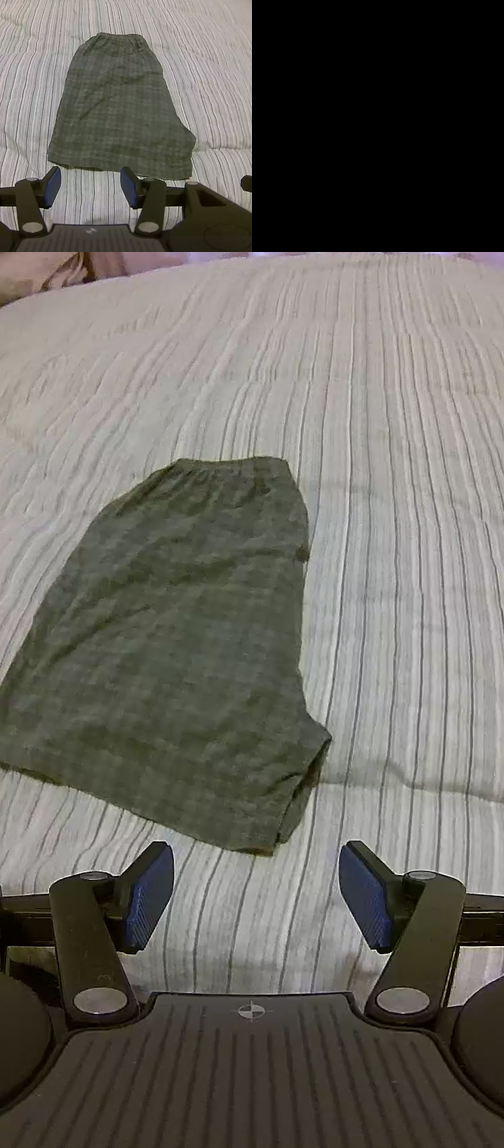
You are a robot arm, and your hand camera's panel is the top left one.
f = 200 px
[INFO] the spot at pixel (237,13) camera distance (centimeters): 73.7
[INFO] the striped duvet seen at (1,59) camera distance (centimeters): 41.5
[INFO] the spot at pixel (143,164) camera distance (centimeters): 36.5
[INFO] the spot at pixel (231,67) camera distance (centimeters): 55.2
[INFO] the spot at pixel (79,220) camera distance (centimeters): 29.9
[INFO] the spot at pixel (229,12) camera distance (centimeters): 72.0
